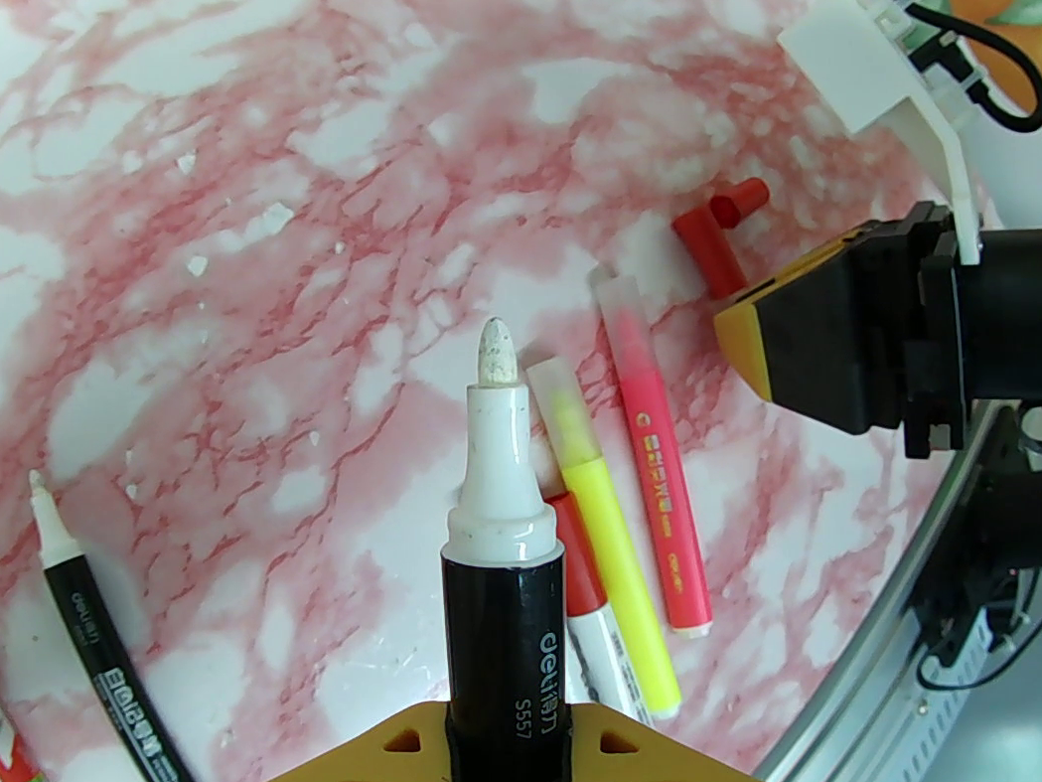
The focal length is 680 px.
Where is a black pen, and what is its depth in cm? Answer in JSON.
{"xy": [509, 722], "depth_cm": 7.0}
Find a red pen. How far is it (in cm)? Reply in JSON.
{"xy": [645, 400], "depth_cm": 23.2}
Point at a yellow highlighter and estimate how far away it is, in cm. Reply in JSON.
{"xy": [556, 391], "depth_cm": 22.1}
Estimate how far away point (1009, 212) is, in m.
0.465
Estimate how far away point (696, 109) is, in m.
0.290
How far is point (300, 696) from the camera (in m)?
0.178
